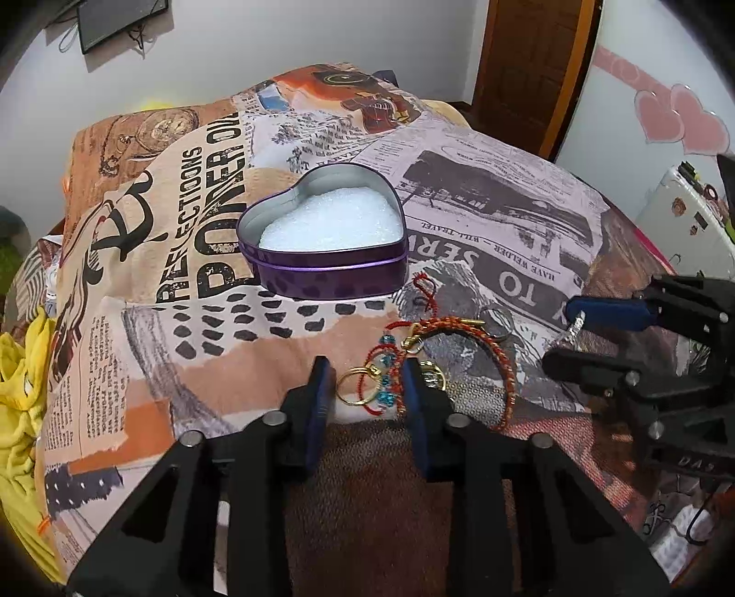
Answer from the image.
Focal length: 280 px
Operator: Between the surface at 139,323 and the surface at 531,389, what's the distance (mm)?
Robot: around 195 millimeters
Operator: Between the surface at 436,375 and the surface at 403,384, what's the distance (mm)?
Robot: around 21 millimeters
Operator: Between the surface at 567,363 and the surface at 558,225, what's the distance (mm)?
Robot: around 127 millimeters
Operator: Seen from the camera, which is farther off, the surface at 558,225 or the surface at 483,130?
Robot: the surface at 483,130
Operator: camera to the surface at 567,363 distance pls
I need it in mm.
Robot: around 104 millimeters
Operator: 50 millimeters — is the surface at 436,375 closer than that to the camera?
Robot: no
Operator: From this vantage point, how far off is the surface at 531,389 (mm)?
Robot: around 113 millimeters
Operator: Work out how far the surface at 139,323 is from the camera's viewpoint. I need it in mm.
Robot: around 108 millimeters
